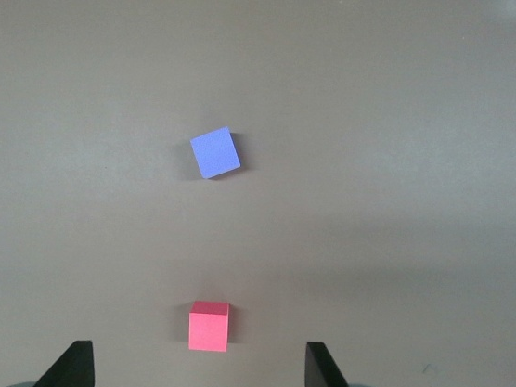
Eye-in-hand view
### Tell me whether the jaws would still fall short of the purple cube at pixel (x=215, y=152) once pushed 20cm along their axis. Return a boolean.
true

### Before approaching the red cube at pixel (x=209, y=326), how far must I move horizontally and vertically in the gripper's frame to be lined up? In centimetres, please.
1.1cm left, then 13.3cm down

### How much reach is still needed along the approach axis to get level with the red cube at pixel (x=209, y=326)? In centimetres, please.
40.1cm

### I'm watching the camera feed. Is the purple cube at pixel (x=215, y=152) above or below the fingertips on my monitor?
above

